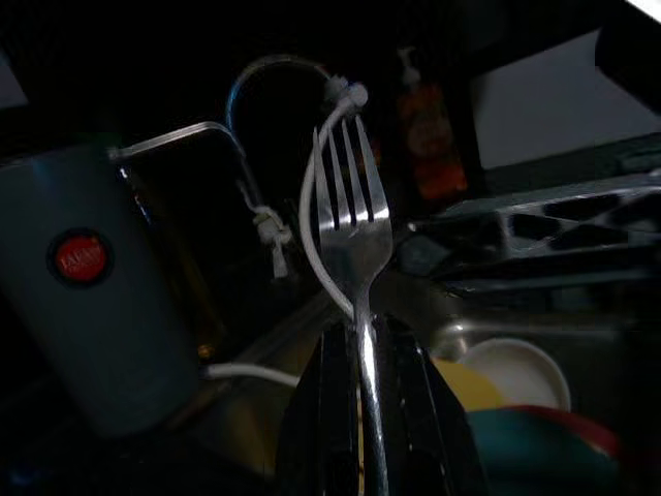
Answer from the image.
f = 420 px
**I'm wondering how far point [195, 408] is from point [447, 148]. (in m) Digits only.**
0.560

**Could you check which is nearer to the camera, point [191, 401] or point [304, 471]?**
point [304, 471]

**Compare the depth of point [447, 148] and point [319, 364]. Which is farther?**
point [447, 148]

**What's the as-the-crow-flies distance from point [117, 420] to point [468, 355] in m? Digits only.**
0.408

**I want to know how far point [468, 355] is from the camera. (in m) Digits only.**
0.544

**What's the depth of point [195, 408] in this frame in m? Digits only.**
0.401

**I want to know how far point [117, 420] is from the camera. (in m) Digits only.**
0.349

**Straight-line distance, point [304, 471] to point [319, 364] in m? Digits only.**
0.027

